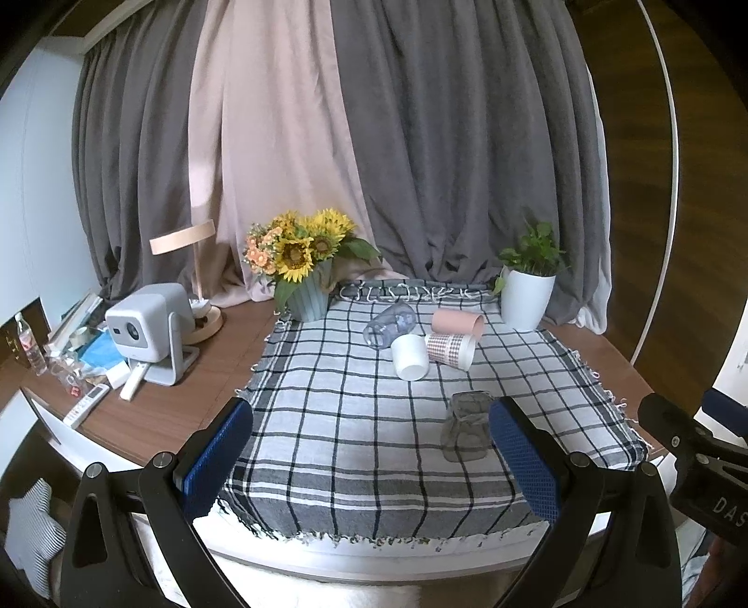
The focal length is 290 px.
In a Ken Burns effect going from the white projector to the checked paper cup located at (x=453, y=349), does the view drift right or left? right
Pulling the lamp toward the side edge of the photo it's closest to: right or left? left
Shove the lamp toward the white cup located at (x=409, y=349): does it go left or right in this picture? right
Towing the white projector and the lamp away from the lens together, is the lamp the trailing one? no
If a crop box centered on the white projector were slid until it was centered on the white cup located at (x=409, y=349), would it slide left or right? right
